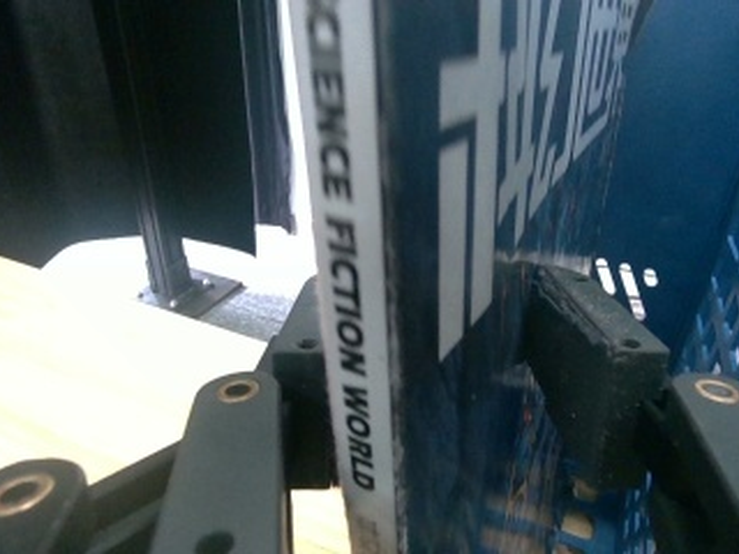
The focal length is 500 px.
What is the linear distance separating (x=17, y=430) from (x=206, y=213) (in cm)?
121.6

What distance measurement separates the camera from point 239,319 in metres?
1.507

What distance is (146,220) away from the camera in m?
1.446

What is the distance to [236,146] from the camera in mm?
1362

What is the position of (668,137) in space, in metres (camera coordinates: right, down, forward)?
(0.122, -0.057, 0.196)

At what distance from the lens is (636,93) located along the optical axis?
197mm

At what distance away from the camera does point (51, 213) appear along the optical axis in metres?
1.350

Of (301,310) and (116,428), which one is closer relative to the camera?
(301,310)

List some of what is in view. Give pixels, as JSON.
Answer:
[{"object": "book", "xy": [423, 231]}]

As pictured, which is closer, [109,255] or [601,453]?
[601,453]

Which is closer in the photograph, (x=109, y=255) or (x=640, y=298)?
(x=640, y=298)

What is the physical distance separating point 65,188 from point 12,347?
1133 millimetres

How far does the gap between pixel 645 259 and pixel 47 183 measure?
146.2 cm

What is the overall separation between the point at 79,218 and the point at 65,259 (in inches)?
5.02

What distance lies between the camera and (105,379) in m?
0.364

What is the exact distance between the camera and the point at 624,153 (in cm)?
20.7

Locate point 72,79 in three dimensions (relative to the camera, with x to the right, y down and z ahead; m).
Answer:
(-0.725, -0.485, 1.275)

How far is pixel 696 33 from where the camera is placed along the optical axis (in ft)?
0.587
